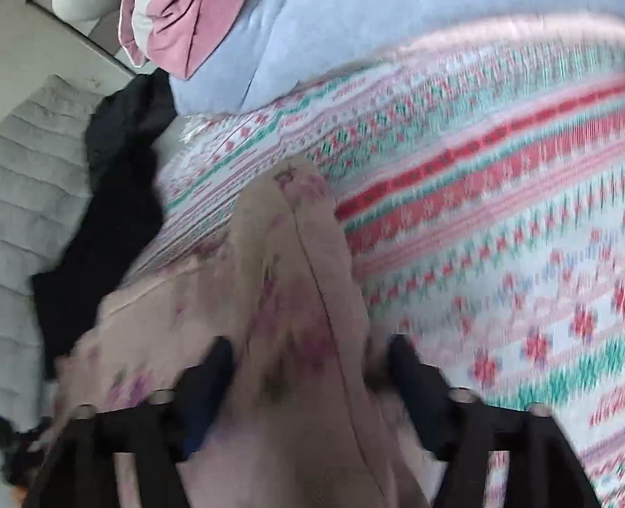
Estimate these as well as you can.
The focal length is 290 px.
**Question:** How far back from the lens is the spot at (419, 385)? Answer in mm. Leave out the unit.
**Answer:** 77

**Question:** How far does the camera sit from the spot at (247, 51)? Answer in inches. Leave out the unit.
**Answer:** 9.2

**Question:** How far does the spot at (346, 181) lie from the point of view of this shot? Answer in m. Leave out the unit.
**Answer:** 0.214

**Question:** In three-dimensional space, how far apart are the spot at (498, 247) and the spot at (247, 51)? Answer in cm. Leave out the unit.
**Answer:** 28.2

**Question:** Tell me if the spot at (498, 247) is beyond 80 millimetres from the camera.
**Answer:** Yes.

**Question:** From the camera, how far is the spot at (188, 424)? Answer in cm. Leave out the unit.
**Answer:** 6.4

